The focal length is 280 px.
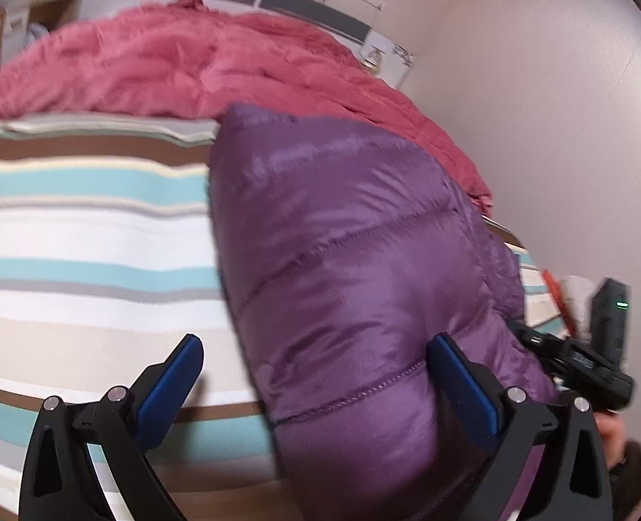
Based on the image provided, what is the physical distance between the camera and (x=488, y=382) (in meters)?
0.075

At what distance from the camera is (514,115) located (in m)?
1.151

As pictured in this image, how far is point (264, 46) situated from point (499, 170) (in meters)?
1.393

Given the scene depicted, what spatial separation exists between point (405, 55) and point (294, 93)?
2103mm

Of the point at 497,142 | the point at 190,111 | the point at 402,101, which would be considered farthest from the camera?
the point at 497,142

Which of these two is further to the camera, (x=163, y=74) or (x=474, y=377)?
(x=163, y=74)

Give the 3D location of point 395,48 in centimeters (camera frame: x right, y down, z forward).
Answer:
(67.9, -186.9, 181.6)

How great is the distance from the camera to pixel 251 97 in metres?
0.485

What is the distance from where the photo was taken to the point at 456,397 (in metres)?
0.087

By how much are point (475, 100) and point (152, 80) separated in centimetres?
187.8

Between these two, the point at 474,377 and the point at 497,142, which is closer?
the point at 474,377

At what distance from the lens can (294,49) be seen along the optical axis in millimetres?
916

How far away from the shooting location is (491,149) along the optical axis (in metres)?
1.343

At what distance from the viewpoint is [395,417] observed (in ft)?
0.315

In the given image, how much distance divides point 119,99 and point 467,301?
573mm

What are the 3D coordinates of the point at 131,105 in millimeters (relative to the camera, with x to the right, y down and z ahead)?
(-333, -278, 342)

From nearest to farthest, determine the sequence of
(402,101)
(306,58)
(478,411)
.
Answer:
(478,411) < (306,58) < (402,101)

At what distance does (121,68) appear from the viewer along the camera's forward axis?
365mm

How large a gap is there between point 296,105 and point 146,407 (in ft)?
2.083

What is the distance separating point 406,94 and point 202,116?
231.3cm

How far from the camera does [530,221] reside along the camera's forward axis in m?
1.122

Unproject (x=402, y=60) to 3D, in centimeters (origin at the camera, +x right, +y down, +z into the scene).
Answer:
(75.8, -181.3, 191.9)

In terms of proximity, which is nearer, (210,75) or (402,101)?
(210,75)
